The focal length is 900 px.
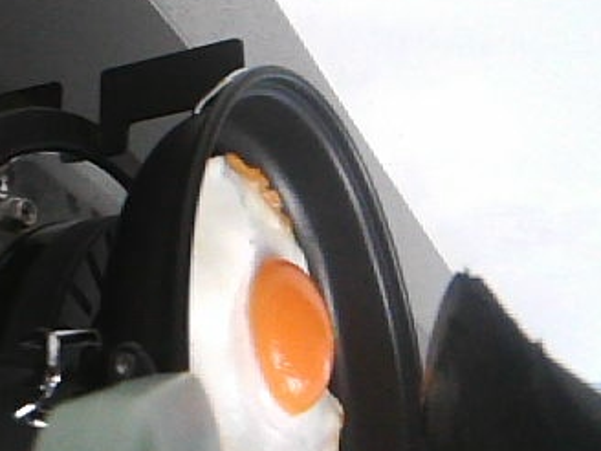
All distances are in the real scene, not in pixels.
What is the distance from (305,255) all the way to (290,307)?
5.2cm

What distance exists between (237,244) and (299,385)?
0.134 ft

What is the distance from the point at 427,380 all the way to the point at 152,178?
3.60 inches

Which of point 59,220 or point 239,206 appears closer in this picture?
point 239,206

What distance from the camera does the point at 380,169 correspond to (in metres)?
0.679

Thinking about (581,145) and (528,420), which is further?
(581,145)

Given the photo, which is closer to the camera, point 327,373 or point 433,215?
point 327,373

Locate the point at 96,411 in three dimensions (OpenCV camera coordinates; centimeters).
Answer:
(-2.2, 2.0, 9.6)

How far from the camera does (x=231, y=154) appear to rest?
0.247m

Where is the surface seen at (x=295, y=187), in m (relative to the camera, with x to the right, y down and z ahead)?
(-0.001, -0.012, 0.283)

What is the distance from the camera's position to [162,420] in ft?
0.322

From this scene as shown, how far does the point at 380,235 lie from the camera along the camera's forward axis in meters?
0.302

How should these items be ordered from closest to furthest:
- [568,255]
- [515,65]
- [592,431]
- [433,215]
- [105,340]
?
[592,431] < [105,340] < [515,65] < [433,215] < [568,255]

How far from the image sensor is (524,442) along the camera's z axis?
3.64 inches

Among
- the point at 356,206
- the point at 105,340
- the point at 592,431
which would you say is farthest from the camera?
the point at 356,206

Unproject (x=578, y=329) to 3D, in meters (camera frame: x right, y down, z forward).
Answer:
(0.284, 0.105, 0.987)

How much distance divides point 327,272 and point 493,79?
310 mm

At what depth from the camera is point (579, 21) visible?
51.3 cm

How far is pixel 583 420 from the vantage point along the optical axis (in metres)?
0.086

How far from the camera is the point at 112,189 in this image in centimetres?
28.5

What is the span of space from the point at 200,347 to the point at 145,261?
0.145 feet

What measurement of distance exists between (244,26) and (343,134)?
0.191 m

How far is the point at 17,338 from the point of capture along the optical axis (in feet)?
0.692
